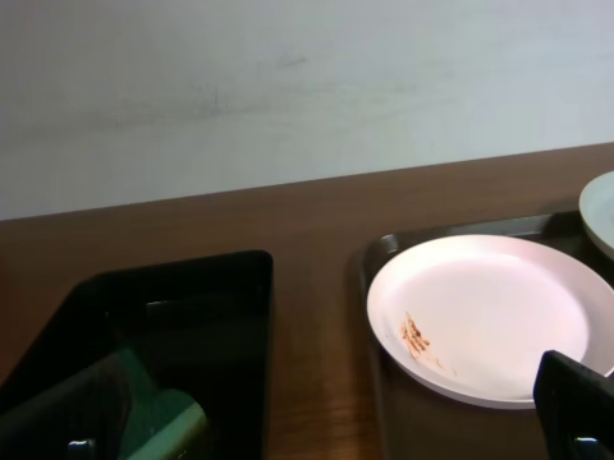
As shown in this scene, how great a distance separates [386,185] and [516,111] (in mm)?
215

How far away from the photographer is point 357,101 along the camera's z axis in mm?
573

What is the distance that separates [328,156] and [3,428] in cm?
57.2

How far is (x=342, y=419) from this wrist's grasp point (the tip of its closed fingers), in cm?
20.0

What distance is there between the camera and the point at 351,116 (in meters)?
0.584

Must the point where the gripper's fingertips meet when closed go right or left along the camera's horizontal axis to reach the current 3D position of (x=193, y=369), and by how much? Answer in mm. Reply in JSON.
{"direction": "left", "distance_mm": 94}

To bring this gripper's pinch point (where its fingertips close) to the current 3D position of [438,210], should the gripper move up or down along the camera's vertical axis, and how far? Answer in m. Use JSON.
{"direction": "up", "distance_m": 0.058}

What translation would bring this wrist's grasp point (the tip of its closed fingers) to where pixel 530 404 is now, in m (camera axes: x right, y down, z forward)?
(0.131, 0.073, 0.148)

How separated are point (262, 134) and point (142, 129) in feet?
0.558

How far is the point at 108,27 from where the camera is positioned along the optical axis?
0.541m

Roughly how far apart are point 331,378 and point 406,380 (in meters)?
0.054

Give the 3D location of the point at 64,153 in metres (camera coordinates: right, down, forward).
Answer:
(-0.352, -0.111, 0.628)

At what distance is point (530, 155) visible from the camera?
1.928 feet

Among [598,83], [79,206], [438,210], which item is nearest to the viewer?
[438,210]

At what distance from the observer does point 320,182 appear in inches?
24.33

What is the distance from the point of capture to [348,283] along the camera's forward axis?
1.302ft

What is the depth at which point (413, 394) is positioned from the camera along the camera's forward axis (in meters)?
0.279

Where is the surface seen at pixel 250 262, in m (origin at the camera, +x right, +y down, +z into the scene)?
(-0.052, 0.030, 0.391)

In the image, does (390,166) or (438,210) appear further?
(390,166)

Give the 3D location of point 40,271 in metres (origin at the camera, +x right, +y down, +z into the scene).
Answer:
(-0.321, 0.050, 0.520)

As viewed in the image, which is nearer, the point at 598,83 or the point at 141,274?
the point at 141,274

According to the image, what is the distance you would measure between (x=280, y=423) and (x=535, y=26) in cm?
55.6

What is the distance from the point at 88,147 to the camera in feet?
2.040

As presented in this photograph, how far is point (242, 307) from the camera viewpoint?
389 millimetres

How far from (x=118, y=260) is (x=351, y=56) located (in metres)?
0.390

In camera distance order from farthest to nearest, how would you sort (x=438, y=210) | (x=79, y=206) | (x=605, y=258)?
(x=79, y=206)
(x=438, y=210)
(x=605, y=258)

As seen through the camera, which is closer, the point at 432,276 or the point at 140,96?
the point at 432,276
